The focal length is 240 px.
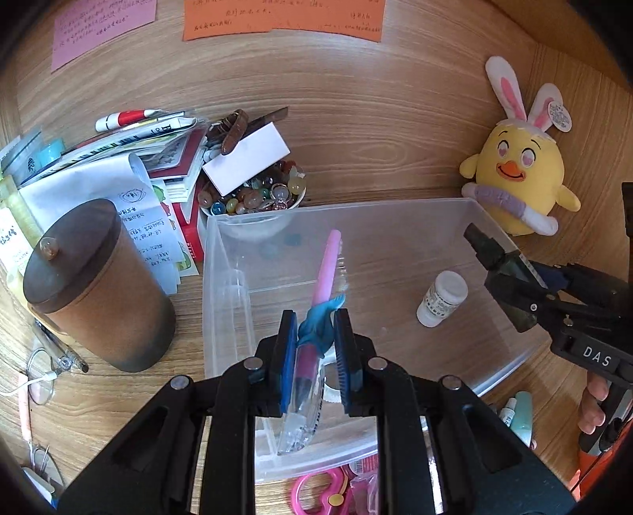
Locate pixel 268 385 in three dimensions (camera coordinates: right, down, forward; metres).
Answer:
(-0.016, 0.042, 0.070)

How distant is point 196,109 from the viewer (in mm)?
198

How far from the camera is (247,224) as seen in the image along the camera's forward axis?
0.168 m

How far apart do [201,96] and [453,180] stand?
39.9cm

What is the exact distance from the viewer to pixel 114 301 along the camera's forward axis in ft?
0.339

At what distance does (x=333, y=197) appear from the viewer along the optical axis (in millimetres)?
324

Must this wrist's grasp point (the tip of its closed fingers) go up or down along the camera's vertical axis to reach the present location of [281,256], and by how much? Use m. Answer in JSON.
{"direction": "up", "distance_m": 0.035}

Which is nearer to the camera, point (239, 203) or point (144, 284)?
point (144, 284)

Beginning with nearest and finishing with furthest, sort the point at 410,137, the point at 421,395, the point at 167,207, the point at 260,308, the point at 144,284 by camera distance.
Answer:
the point at 421,395, the point at 144,284, the point at 167,207, the point at 260,308, the point at 410,137

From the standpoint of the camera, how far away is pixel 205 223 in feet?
0.704

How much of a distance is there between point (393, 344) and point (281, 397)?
144 mm

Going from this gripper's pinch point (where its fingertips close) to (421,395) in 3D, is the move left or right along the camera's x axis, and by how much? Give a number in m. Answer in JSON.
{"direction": "right", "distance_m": 0.034}

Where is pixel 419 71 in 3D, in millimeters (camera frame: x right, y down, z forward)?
(129, -230, 218)

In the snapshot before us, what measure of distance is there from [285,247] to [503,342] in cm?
23.7

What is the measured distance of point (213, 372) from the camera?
9.1cm

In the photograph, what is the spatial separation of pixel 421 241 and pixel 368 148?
0.139 m

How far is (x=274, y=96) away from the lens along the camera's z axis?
215mm

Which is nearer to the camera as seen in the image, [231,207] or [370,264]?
[231,207]

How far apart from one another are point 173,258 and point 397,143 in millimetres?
303

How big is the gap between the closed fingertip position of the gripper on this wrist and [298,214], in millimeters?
80

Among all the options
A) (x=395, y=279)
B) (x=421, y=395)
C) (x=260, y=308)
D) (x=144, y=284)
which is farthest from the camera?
(x=395, y=279)

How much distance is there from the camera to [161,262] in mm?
193

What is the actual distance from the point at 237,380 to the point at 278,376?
1.3cm

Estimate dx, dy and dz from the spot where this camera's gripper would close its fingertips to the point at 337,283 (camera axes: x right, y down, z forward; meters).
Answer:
(0.020, -0.010, 0.093)

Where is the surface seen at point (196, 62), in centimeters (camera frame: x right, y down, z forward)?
(-11.9, -19.1, 16.1)

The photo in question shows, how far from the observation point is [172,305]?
18.4 cm

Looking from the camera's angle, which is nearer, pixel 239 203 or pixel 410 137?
pixel 239 203
